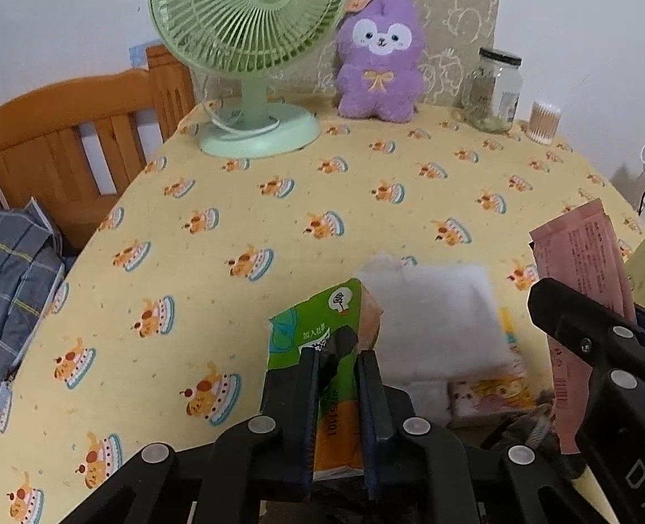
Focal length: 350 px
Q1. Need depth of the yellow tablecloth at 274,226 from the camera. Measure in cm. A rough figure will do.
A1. 31 centimetres

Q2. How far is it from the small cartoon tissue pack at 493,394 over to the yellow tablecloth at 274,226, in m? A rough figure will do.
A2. 0.22 metres

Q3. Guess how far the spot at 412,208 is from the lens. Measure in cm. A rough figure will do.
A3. 33 centimetres

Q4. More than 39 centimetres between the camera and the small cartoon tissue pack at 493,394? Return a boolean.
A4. false

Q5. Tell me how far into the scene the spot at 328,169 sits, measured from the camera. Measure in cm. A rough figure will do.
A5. 38 centimetres

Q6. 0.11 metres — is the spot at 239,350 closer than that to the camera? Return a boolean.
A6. false

